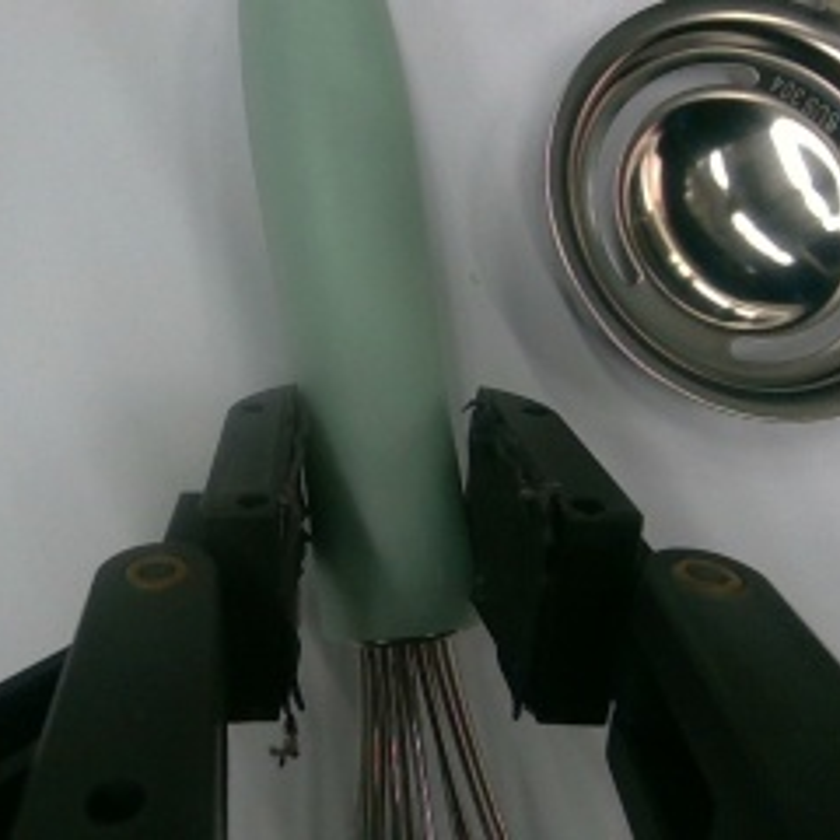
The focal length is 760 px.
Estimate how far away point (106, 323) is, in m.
0.12
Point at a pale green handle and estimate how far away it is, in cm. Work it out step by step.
Position in the image: (323, 78)
Edge pixels: (288, 325), (437, 303)
Size in the image = √((437 - 288)² + (325 - 303)²) = 151 px
Physical size ≈ 1.9 cm
Depth = focal length × physical size / size in the image = 760 × 1.9 / 151 = 9.6 cm
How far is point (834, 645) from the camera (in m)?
0.13
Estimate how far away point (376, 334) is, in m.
0.09
